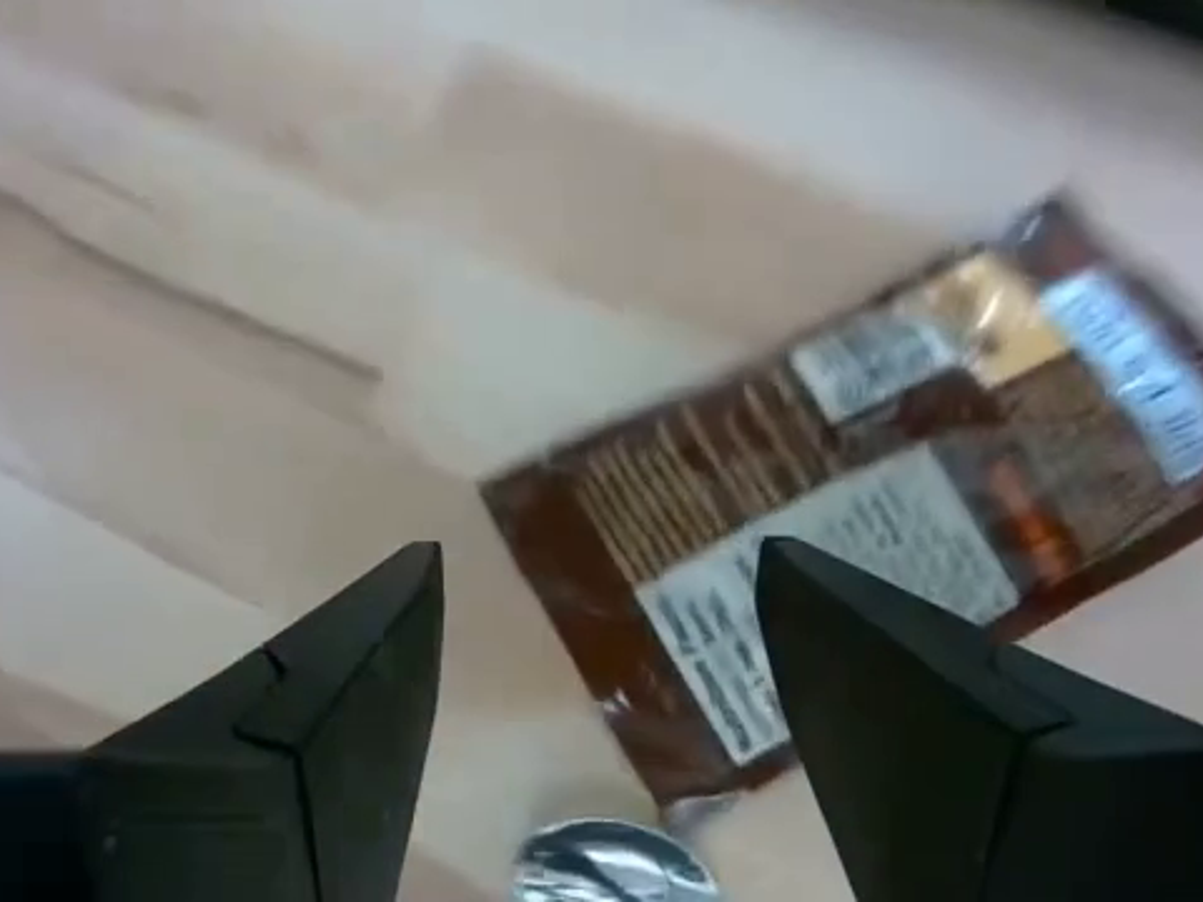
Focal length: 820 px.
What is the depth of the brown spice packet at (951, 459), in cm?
15.5
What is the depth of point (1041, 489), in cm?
14.8
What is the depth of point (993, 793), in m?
0.060
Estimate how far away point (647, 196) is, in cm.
18.3
